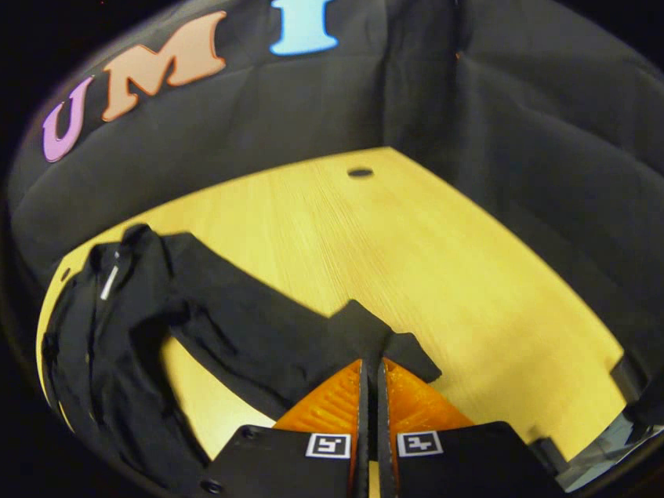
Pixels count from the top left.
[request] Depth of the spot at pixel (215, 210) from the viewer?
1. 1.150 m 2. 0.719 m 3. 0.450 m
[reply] 3. 0.450 m
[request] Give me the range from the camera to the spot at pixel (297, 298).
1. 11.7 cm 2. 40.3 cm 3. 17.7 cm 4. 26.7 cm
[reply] 4. 26.7 cm
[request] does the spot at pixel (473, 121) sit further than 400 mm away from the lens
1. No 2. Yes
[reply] 2. Yes
